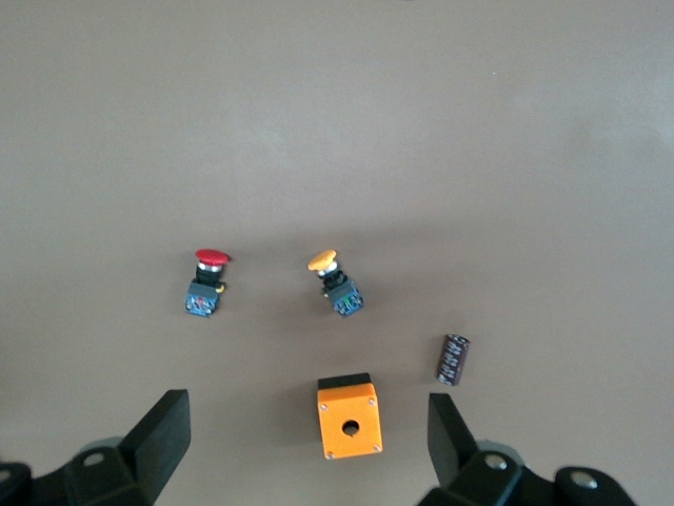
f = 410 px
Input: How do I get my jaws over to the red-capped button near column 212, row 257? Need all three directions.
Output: Left: 14.0 cm, then up: 1.8 cm, then forward: 33.3 cm
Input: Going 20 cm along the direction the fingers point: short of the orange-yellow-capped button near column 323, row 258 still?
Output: Yes
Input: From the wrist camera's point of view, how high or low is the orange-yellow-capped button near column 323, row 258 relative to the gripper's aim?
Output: Up: 1.6 cm
